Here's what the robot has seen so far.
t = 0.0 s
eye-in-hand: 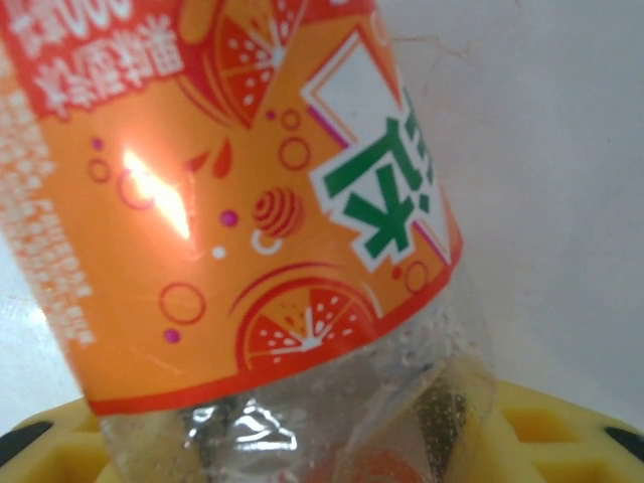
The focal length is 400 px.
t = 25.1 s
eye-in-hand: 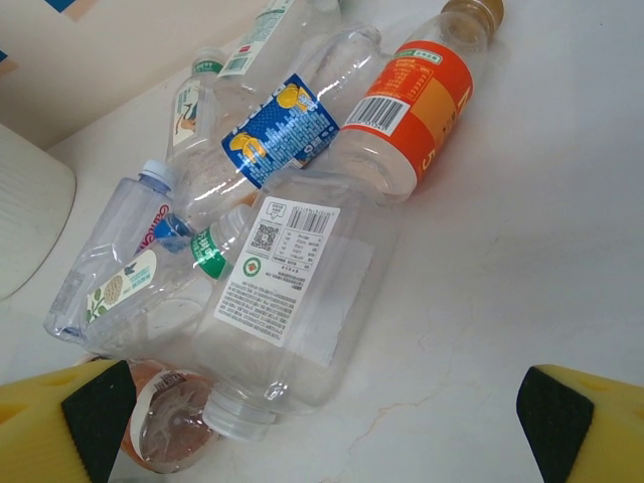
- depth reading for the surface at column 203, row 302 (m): 0.303
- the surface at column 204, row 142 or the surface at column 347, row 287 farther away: surface at column 204, row 142
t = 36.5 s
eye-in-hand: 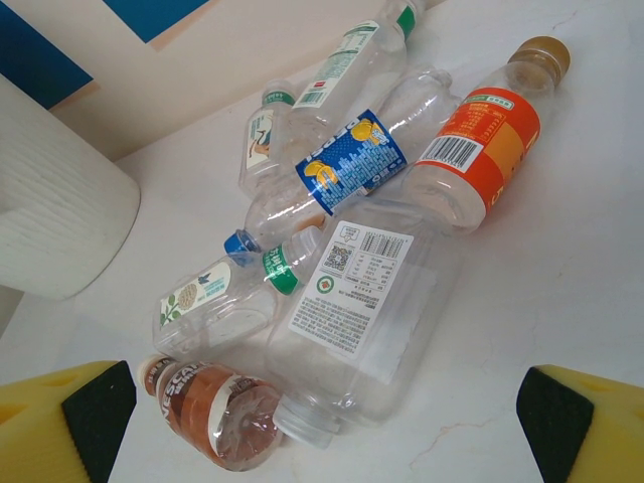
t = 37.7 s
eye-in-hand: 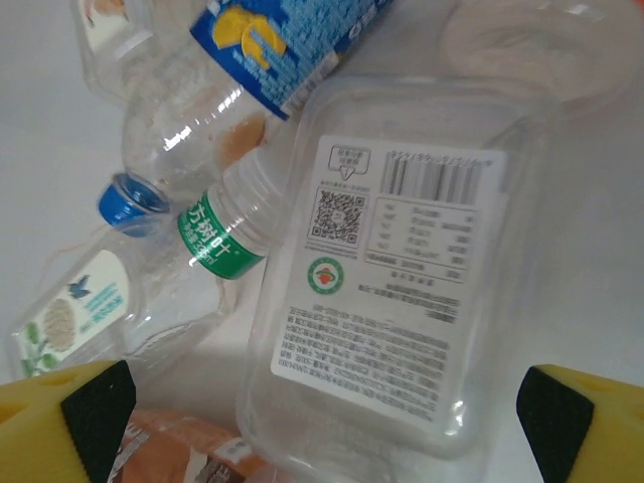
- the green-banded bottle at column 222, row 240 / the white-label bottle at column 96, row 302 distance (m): 0.061
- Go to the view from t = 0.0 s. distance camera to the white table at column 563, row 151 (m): 0.087
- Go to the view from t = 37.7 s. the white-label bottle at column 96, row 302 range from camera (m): 0.166
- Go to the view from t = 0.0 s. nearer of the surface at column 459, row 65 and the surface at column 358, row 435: surface at column 358, row 435
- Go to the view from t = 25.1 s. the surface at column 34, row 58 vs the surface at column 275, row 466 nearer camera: surface at column 275, row 466
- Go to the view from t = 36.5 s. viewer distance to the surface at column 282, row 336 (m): 0.261
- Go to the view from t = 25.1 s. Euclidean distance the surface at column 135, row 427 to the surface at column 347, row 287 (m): 0.144
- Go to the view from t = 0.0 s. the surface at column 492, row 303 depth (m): 0.091
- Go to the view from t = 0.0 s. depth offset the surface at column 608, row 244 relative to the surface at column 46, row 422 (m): 0.026
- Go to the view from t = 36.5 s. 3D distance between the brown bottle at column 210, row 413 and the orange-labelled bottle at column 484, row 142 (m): 0.239
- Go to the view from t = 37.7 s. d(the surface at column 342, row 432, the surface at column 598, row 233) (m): 0.128
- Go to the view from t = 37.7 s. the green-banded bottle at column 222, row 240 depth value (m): 0.160
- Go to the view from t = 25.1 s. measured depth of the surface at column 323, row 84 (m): 0.282
